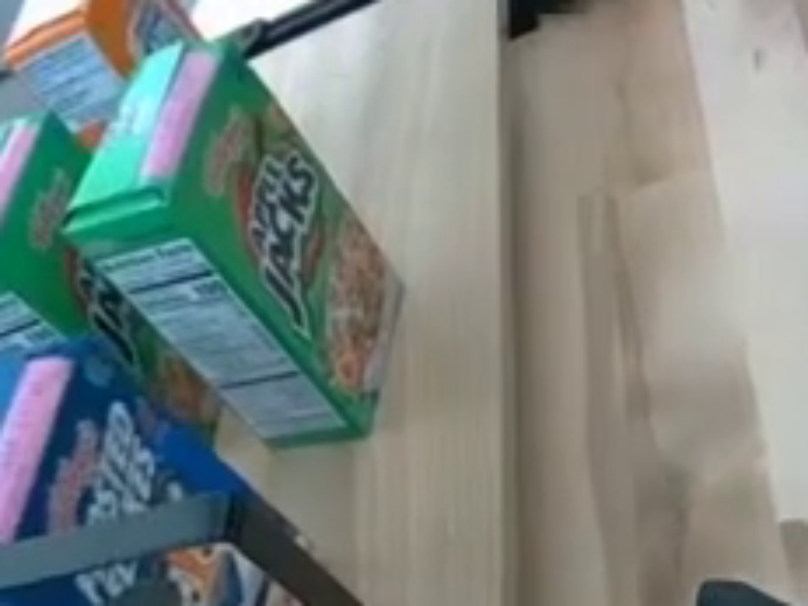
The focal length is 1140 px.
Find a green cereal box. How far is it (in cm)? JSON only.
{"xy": [215, 225], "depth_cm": 33.4}
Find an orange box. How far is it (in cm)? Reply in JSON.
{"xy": [99, 15], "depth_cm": 43.4}
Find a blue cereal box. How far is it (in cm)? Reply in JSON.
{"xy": [68, 457], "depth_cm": 27.6}
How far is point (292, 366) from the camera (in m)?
0.370
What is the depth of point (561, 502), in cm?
39.5
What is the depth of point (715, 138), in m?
0.457
